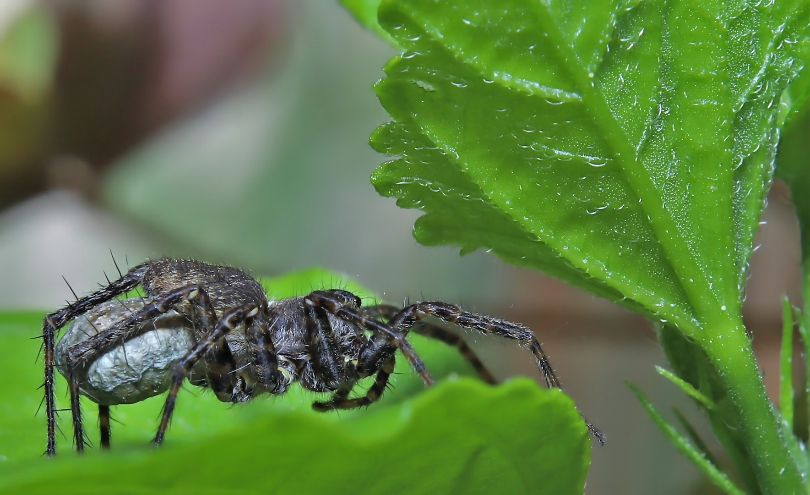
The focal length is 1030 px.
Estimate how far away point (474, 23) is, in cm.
1.8
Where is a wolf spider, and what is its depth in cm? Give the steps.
Pixel: (248, 339)
Edge pixels: (46, 343), (536, 339)
Size in pixels = √((536 − 46)² + (343 − 339)²) = 490 px
Real size ≈ 1.3 cm
Depth = focal length × real size / size in pixels = 1030 × 1.3 / 490 = 2.7 cm
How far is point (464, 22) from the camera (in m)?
0.018
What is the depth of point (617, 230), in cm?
2.0
